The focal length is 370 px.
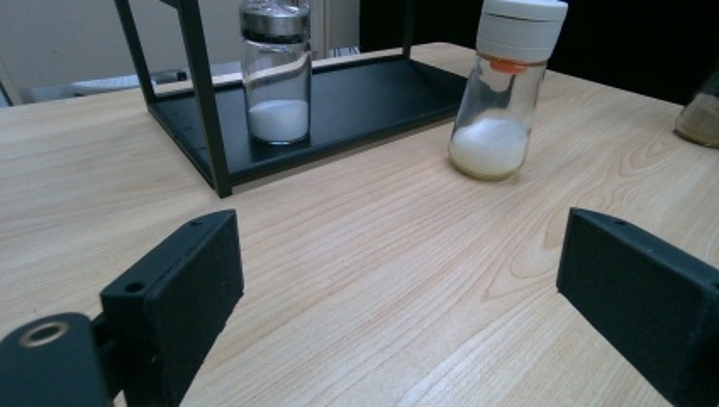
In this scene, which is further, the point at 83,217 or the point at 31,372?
the point at 83,217

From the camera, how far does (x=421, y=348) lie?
183 mm

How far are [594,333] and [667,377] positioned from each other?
15.0 centimetres

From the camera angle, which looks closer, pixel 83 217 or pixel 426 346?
pixel 426 346

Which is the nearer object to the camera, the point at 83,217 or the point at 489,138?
the point at 83,217

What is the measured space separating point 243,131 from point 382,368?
26.4cm

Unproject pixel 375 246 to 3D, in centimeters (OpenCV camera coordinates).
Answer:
(1.2, 2.9, 24.3)

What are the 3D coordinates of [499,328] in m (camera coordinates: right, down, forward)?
(0.076, 0.067, 0.196)

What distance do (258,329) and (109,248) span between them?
4.64 inches

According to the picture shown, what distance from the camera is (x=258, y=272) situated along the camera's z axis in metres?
0.218

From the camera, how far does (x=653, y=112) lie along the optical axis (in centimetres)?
49.4

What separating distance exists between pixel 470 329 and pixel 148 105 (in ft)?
1.255

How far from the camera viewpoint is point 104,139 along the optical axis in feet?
1.130

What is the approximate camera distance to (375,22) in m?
1.538

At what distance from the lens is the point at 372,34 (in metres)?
1.575

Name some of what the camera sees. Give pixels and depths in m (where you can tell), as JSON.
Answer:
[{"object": "black shelf", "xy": [365, 94], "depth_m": 0.457}, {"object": "metal-capped glass shaker", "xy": [277, 72]}]

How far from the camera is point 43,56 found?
1.201m

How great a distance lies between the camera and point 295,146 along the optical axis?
0.335 meters
